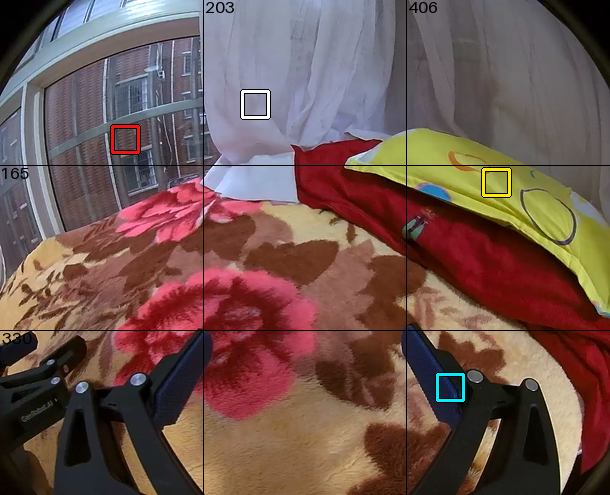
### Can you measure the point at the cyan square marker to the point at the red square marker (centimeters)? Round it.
About 67cm.

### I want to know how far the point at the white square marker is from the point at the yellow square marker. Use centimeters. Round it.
About 37cm.

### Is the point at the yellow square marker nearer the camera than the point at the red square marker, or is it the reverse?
The point at the yellow square marker.

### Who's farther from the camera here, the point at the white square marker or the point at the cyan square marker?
The point at the white square marker.

